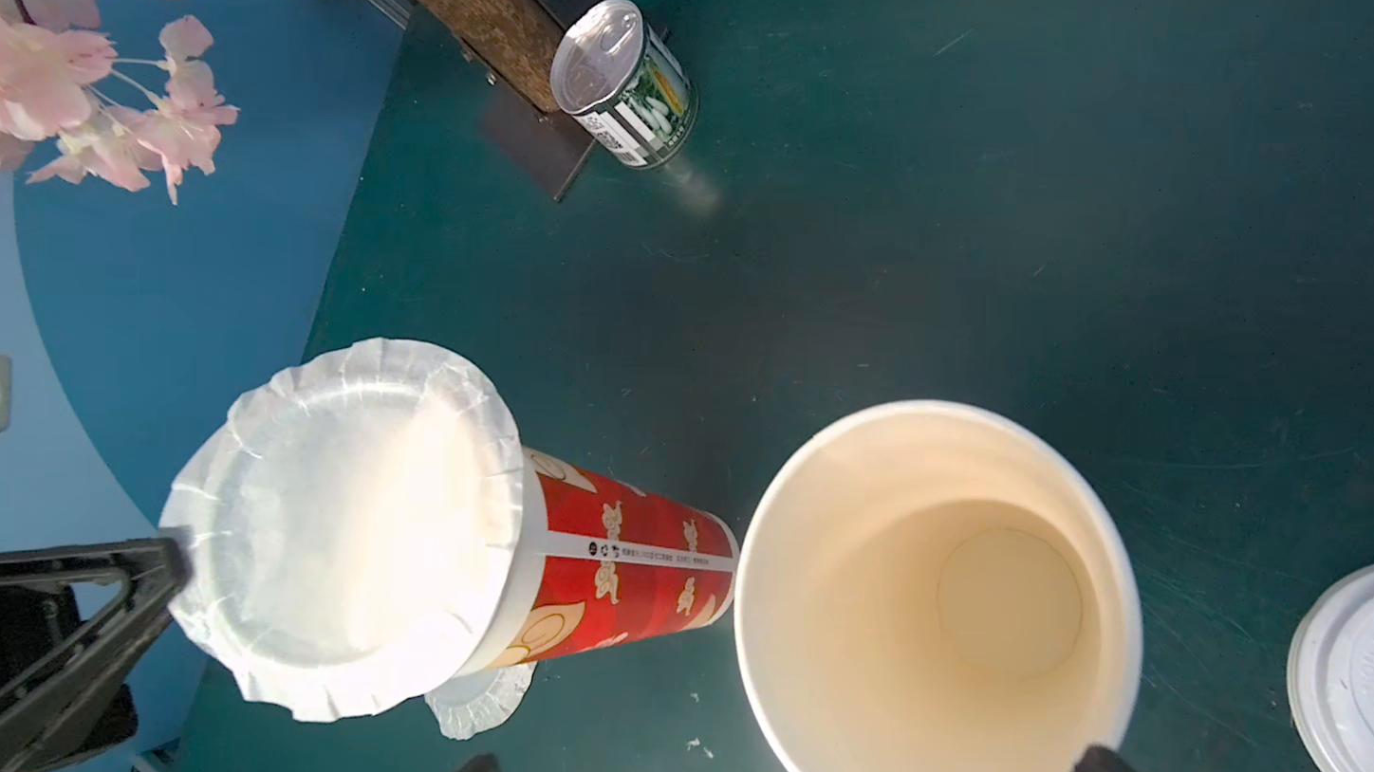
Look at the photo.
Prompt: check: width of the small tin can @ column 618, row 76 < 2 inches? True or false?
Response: False

